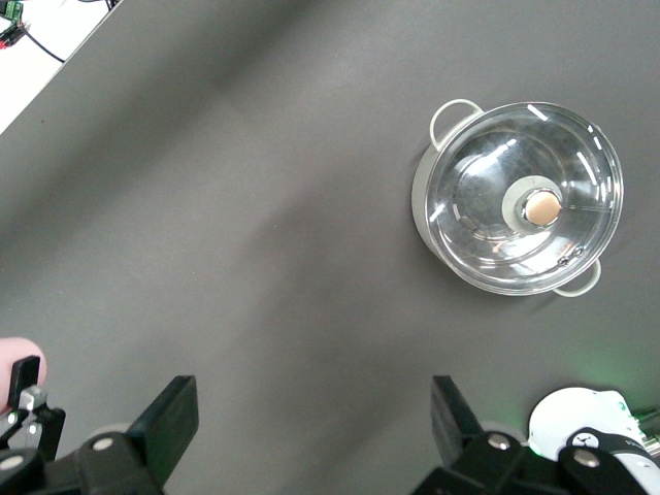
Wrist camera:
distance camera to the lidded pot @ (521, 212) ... 45 cm
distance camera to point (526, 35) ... 57 cm
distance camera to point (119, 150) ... 64 cm
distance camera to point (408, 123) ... 60 cm
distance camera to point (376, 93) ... 60 cm
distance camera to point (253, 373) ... 71 cm
